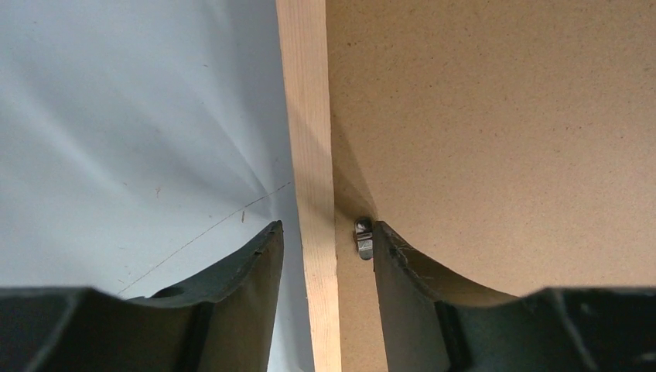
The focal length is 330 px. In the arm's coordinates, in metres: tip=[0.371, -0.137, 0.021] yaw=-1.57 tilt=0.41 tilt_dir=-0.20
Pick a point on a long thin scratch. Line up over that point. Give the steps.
Long thin scratch: pixel (285, 185)
Going straight down, the gripper lands at: (326, 229)
Error right in the picture: about -0.017 m
Error up in the picture: about 0.017 m
Picture right, in the arm's axes = (cos(yaw), sin(yaw)) = (cos(-1.57), sin(-1.57)) = (0.001, -1.000)
Picture up, in the arm's axes = (-sin(yaw), cos(yaw)) = (1.000, 0.001)
Move = error right * picture right + error up * picture up = -0.017 * (0.001, -1.000) + 0.017 * (1.000, 0.001) = (0.017, 0.017) m
Goal = tip + move = (0.371, -0.137) + (0.017, 0.017) = (0.388, -0.120) m
Distance to move = sqrt(0.017^2 + 0.017^2) = 0.024 m
Lined up to begin with (within 0.02 m)? 0.024 >= 0.02, so no
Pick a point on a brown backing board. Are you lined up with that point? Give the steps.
Brown backing board: pixel (493, 93)
Going straight down, the gripper lands at: (326, 229)
Error right in the picture: about 0.065 m
Error up in the picture: about 0.058 m
Picture right, in the arm's axes = (cos(yaw), sin(yaw)) = (cos(-1.57), sin(-1.57)) = (0.001, -1.000)
Picture up, in the arm's axes = (-sin(yaw), cos(yaw)) = (1.000, 0.001)
Move = error right * picture right + error up * picture up = 0.065 * (0.001, -1.000) + 0.058 * (1.000, 0.001) = (0.058, -0.065) m
Goal = tip + move = (0.371, -0.137) + (0.058, -0.065) = (0.429, -0.202) m
Distance to move = sqrt(0.058^2 + (-0.065)^2) = 0.087 m
Lined up (within 0.02 m)? 0.087 >= 0.02, so no
